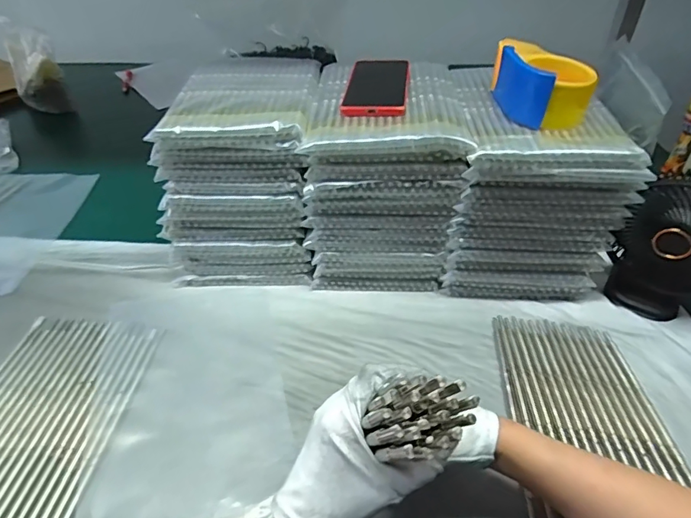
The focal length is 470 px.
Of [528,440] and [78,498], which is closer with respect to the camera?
[528,440]

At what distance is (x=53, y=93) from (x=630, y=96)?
1.193m

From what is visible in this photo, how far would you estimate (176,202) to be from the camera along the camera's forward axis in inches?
23.11

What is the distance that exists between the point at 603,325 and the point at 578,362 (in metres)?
0.076

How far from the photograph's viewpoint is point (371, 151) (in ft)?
1.680

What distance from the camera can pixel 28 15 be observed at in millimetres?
1917

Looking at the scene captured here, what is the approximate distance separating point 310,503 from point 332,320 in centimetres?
33.2

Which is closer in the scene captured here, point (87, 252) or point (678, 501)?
point (678, 501)

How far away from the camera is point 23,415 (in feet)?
1.599

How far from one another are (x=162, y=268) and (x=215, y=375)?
217 mm

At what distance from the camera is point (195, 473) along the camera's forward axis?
17.36 inches

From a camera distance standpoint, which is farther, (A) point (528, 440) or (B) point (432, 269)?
(B) point (432, 269)

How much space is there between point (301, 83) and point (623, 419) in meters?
0.554

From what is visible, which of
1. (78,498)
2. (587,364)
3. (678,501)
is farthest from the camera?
(587,364)

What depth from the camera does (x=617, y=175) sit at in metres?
0.486

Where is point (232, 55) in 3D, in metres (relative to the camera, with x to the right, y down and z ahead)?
(-0.191, -0.344, 0.795)

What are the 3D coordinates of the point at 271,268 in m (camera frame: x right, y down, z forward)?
(-0.102, 0.013, 0.648)

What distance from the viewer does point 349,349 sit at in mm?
568

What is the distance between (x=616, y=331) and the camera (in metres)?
0.573

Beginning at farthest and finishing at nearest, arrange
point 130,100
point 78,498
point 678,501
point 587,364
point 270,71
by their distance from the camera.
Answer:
point 130,100
point 270,71
point 587,364
point 78,498
point 678,501

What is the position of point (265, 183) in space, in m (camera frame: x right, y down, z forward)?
(-0.097, -0.093, 0.574)

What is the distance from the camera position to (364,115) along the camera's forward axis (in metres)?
0.552

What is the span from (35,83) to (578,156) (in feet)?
3.781
